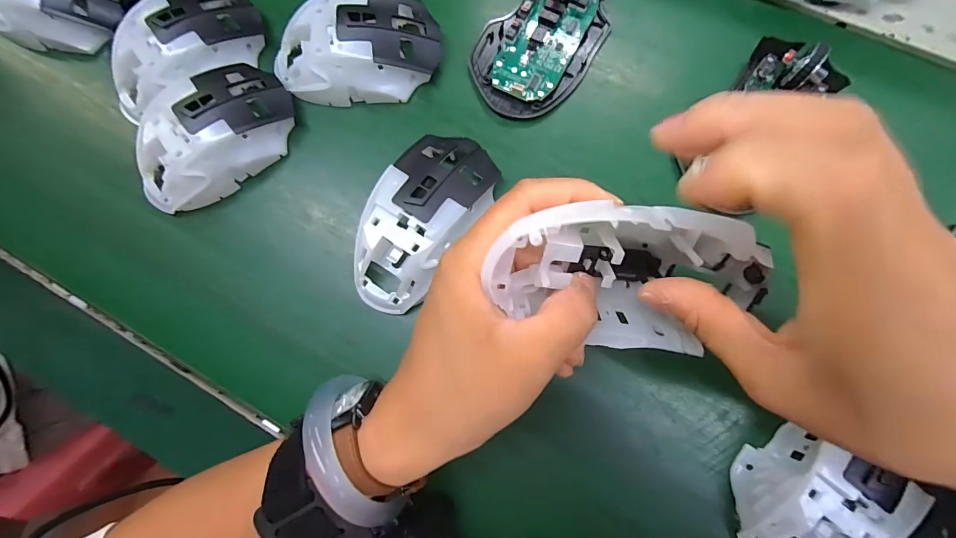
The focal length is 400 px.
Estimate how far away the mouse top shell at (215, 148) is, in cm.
26.2
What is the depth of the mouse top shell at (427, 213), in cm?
24.0
